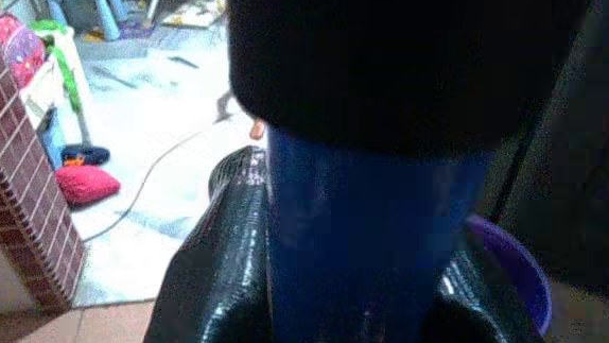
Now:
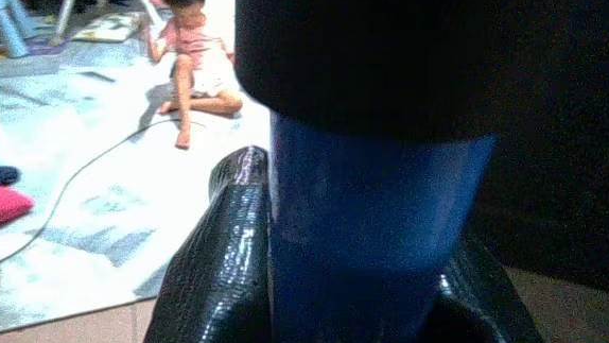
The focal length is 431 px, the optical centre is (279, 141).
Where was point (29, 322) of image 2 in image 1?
[113, 300]
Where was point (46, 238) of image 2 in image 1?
[131, 219]
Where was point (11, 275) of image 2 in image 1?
[100, 252]
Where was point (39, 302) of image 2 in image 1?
[123, 282]
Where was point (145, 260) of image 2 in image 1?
hidden
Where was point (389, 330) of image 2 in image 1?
on the gripper
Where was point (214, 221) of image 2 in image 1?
on the gripper
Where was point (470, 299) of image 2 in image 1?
on the gripper
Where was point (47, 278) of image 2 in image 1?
[131, 259]
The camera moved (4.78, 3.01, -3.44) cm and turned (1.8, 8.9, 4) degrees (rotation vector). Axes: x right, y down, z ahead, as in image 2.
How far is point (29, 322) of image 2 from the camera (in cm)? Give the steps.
Same point in image 1: (113, 300)
Lens distortion: small
With the camera's turn undone = (113, 300) rotated by (-1.8, -8.9, -4) degrees = (41, 343)
Disparity in y = 343 - 322 = 21 px
Pixels from centre = 343 - 141 = 202 px
Depth = (focal length × move down - pixels from centre × move ahead) / disparity = (431 × 3.01 - 202 × (-3.44)) / 21 = (1297.31 - (-694.88)) / 21 = 1992.19 / 21 = 94.9 cm
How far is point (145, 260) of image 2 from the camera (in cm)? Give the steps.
Same point in image 1: hidden, so can't triangulate
Depth by eye ≈ 108.0 cm
